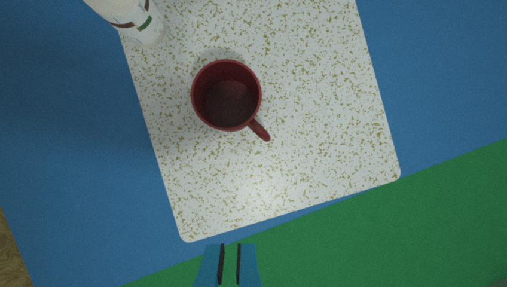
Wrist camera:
Moving straight along its axis, the tool tip reaches the level of the mug after 319mm.
Ignoring sideways offset, the spot at (290,153) is ahead of the fingertips along the tool axis by 290mm.
The side of the gripper that the mug is on is the left.
The forward distance from the fingertips along the approach axis to the spot at (27,197) is 252mm.
The spot at (113,205) lies ahead of the gripper tips, along the gripper axis, by 250mm.
